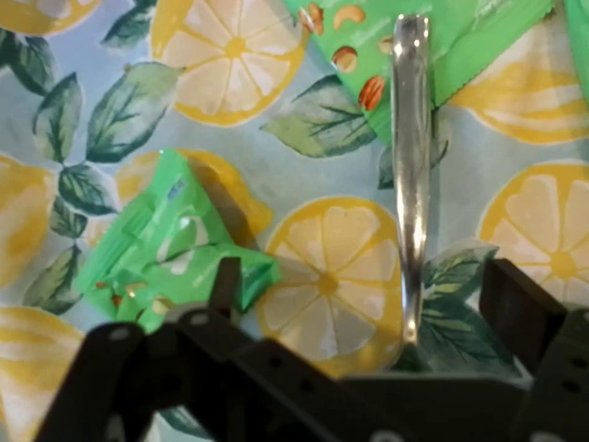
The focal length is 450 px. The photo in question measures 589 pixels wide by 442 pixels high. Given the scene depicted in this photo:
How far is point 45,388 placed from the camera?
0.21 m

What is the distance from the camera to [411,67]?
0.19 metres

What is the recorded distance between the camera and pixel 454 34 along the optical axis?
0.625 ft

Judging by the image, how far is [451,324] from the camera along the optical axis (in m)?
0.20

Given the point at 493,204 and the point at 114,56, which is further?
the point at 114,56

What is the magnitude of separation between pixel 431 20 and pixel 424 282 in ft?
0.36

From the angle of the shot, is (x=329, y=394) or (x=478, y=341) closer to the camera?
(x=329, y=394)

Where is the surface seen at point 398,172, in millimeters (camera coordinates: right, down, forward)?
(43, -20, 189)

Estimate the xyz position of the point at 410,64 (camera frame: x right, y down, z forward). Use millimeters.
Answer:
(49, -66, 190)

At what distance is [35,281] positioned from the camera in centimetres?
21.0

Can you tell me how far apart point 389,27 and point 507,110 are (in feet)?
0.20

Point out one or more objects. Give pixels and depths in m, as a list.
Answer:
- shiny metal utensil handle (411, 160): 0.187 m
- green nut packet (475, 43): 0.193 m
- crumpled green packet (161, 251): 0.171 m

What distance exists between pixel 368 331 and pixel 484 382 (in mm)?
105

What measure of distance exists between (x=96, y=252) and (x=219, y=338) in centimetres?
11.1

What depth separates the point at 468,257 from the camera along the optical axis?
19.5cm

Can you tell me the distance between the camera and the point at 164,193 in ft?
0.62

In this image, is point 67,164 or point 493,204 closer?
point 493,204

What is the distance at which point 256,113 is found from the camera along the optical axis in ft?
0.69
